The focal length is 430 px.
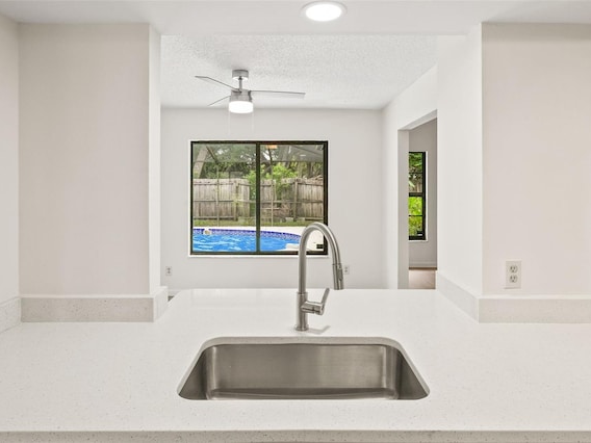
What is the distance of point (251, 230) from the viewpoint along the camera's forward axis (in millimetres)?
5819

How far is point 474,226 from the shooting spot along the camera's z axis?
1604 millimetres

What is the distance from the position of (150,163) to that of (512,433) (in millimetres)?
1360

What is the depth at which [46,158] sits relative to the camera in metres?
1.55

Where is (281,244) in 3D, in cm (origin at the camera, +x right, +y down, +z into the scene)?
(-19, 32, 579)

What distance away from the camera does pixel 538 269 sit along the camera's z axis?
1.55m

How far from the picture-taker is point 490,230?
5.08 ft

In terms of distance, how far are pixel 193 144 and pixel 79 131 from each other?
418 cm

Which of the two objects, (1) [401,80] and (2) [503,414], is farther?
(1) [401,80]

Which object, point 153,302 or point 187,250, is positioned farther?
point 187,250

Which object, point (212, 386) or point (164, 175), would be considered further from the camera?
point (164, 175)

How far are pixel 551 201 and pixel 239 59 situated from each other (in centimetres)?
273

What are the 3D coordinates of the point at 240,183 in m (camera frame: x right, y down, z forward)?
(-0.75, -0.52, 5.87)

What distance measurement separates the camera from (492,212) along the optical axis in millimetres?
1546

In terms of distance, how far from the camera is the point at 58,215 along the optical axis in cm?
155

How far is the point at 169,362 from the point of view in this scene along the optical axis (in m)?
1.13

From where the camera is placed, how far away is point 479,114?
156cm

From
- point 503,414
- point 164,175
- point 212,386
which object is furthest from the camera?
point 164,175

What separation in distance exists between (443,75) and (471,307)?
1076 mm

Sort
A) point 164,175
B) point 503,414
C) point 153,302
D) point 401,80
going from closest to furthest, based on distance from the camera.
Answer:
point 503,414
point 153,302
point 401,80
point 164,175

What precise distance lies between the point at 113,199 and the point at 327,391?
1002 mm

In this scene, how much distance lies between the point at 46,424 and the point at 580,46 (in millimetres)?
1961

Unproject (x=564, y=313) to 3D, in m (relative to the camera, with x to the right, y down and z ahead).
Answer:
(0.96, 0.33, 1.52)
